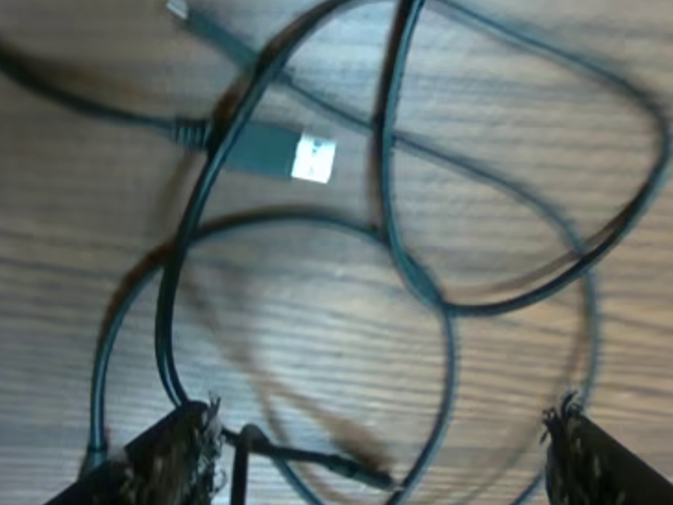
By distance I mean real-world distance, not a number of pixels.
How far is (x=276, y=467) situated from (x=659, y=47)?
8.31 inches

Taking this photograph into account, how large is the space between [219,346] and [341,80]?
0.100m

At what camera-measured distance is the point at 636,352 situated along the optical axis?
0.249m

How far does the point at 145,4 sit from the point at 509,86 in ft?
0.384

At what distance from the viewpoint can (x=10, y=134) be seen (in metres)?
0.180

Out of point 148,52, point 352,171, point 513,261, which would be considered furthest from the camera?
point 513,261

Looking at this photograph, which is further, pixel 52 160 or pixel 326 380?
pixel 326 380

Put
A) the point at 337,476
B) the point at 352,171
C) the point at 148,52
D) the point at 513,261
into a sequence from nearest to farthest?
1. the point at 148,52
2. the point at 352,171
3. the point at 513,261
4. the point at 337,476

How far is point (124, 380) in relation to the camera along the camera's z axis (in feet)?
0.700

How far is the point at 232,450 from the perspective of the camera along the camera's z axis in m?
0.231

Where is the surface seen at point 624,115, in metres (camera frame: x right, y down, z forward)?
(0.105, -0.050, 0.209)

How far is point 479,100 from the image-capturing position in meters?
0.199

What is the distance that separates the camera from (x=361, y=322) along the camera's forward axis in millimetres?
221

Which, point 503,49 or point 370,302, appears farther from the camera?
point 370,302

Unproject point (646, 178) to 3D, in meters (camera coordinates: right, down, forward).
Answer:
(0.119, -0.028, 0.220)

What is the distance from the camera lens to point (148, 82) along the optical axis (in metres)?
0.181

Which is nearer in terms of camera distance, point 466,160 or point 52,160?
point 52,160

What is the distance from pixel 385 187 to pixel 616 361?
132 millimetres

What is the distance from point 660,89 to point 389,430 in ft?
0.544

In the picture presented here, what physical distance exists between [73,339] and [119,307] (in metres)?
0.018

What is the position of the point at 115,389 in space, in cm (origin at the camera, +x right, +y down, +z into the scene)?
(-7.5, 4.6, 21.4)

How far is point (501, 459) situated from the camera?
257 millimetres

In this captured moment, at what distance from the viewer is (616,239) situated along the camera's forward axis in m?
0.225
